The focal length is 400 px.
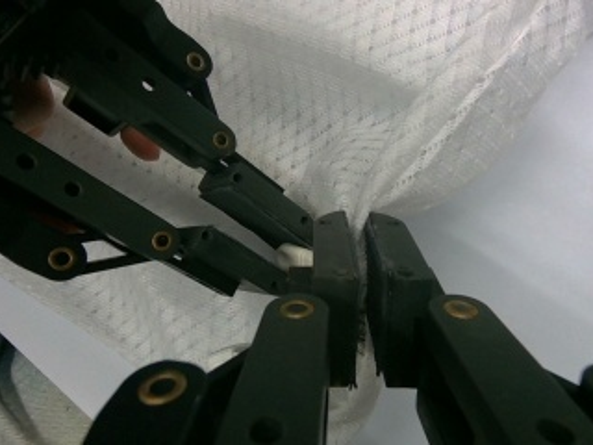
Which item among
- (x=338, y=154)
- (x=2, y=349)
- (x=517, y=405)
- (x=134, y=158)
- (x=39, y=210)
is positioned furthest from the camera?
(x=2, y=349)

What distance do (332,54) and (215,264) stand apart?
0.291 ft

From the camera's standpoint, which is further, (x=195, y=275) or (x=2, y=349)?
(x=2, y=349)

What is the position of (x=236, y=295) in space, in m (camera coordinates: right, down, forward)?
(-0.023, 0.028, 0.156)

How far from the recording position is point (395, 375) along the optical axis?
78 mm

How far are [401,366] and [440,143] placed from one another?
0.171ft

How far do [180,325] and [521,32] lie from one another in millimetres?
146

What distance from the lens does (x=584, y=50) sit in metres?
0.163

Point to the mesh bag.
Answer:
[412, 102]

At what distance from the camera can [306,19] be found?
0.152m

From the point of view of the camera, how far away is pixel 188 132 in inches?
4.53

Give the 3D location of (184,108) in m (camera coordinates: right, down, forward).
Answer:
(-0.031, -0.032, 0.115)

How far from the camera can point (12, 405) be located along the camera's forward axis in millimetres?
237

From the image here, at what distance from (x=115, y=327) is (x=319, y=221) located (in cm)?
10.9

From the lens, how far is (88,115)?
115mm

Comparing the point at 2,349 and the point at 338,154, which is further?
the point at 2,349

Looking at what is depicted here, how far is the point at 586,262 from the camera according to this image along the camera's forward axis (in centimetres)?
14.6

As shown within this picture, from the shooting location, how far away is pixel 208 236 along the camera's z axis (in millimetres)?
115
